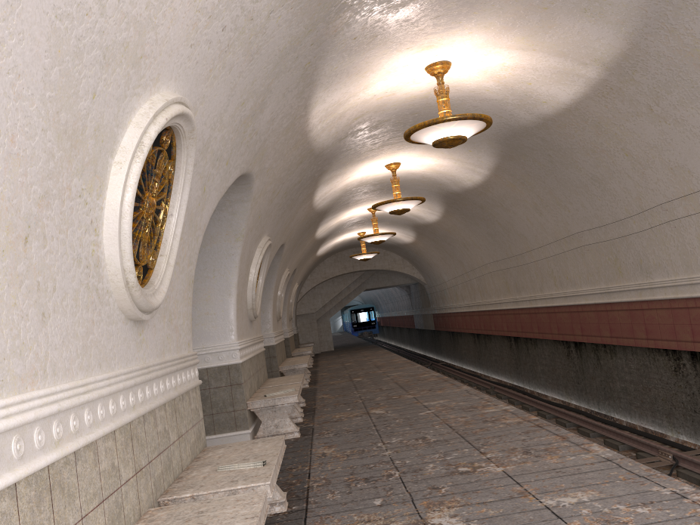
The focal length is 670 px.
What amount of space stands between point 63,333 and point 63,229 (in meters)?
0.40

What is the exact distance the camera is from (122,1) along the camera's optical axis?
264cm

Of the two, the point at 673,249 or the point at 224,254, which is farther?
the point at 673,249

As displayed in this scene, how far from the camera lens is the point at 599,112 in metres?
7.94

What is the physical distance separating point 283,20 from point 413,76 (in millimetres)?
3484

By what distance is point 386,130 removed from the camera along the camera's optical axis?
32.5 ft

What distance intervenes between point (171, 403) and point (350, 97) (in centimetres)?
446

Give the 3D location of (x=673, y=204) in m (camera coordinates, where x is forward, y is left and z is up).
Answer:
(8.07, -3.92, 0.71)

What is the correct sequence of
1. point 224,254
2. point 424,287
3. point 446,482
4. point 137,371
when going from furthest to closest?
point 424,287
point 224,254
point 446,482
point 137,371

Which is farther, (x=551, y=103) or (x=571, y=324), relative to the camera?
(x=571, y=324)

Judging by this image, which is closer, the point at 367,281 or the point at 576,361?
the point at 576,361

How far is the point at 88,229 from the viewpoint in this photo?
2890mm

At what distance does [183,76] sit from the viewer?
12.0ft

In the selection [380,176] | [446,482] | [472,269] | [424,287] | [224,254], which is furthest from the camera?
[424,287]

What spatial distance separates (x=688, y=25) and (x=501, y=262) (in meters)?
10.3

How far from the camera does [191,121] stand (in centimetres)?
376

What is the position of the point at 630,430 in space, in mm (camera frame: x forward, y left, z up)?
(10111, -4263, -2554)

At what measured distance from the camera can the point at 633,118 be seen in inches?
299

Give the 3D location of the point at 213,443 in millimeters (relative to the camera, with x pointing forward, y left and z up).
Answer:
(7793, 1583, -2107)

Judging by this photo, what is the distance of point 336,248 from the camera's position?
2472 centimetres

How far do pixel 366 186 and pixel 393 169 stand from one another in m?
1.75

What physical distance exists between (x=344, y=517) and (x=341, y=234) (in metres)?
16.6

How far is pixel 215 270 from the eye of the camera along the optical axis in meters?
7.84
